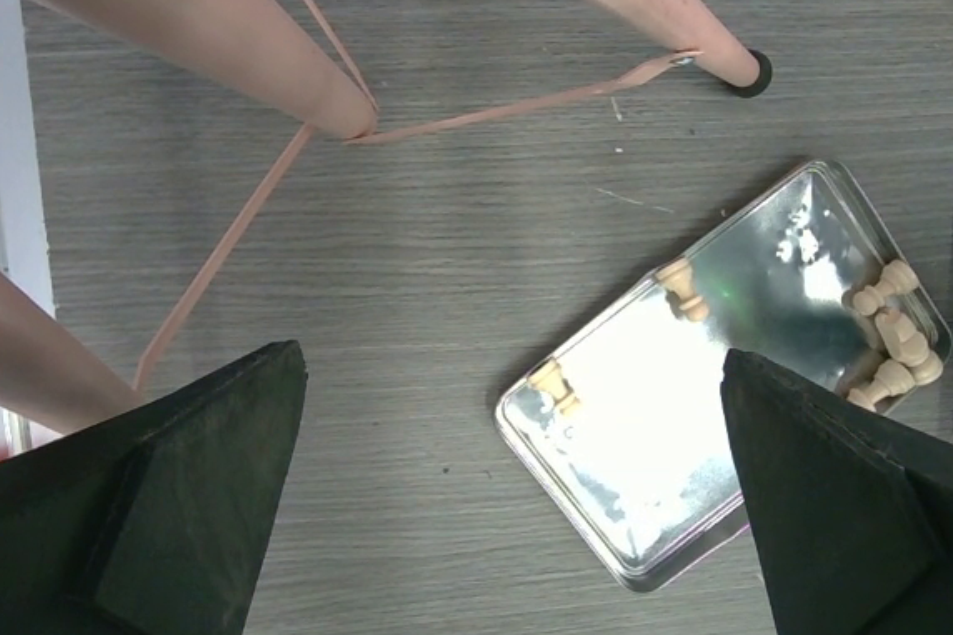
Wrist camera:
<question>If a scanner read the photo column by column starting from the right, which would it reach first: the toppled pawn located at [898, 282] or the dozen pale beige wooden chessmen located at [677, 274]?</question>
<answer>The toppled pawn</answer>
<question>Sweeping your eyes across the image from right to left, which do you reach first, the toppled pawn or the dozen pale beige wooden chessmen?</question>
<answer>The toppled pawn</answer>
